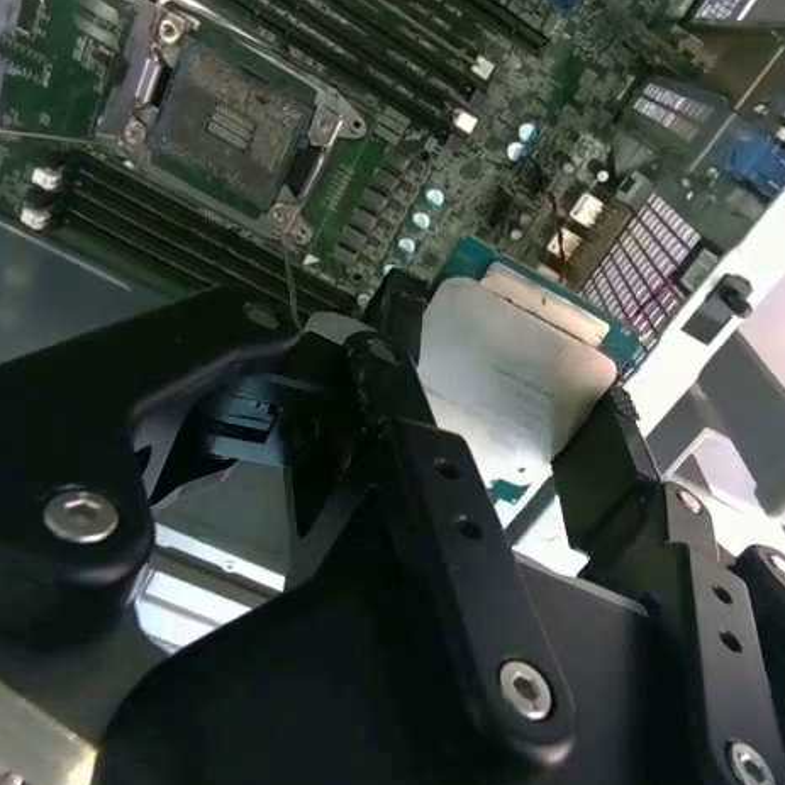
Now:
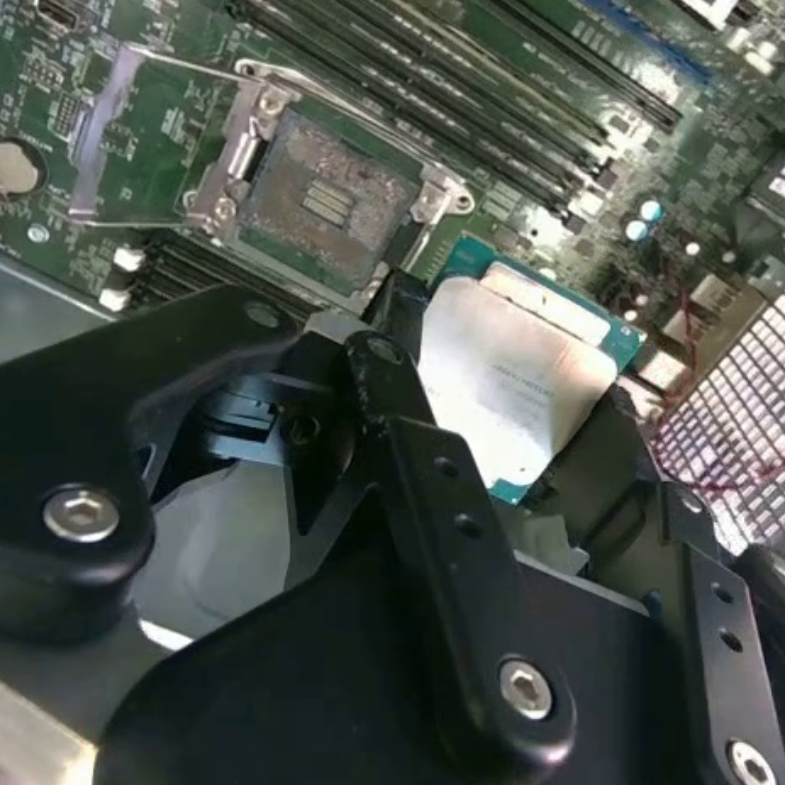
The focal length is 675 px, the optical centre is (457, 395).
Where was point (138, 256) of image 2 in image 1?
[54, 176]
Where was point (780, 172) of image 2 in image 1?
[642, 92]
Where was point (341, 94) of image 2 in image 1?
[237, 22]
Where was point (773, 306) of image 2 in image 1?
[636, 216]
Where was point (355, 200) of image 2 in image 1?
[255, 125]
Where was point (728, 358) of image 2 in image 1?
[599, 268]
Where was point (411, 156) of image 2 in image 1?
[306, 83]
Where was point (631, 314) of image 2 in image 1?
[516, 234]
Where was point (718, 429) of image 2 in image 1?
hidden
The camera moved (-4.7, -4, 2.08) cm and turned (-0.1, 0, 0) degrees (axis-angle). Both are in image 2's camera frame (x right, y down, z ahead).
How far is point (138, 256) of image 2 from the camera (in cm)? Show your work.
Match in image 1: (54, 176)
Lens distortion: small
Corrected for the turn = (54, 176) rotated by (0.1, 0, 0) degrees = (54, 175)
Parallax in x = 54 - 138 = -84 px
Pixels from centre = 54 - 457 = -403 px
Depth = (focal length · move right - pixels from centre · move ahead) / parallax = (675 · (-4.7) - (-403) · 2.08) / (-84) = (-3172.5 - (-838.24)) / (-84) = -2334.26 / (-84) = 27.8 cm
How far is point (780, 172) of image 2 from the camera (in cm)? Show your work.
Match in image 1: (642, 92)
Lens distortion: small
Corrected for the turn = (642, 92) rotated by (0.1, 0, 0) degrees = (642, 91)
Parallax in x = 642 - 780 = -138 px
Pixels from centre = 642 - 457 = 185 px
Depth = (focal length · move right - pixels from centre · move ahead) / parallax = (675 · (-4.7) - 185 · 2.08) / (-138) = (-3172.5 - 384.8) / (-138) = -3557.3 / (-138) = 25.8 cm
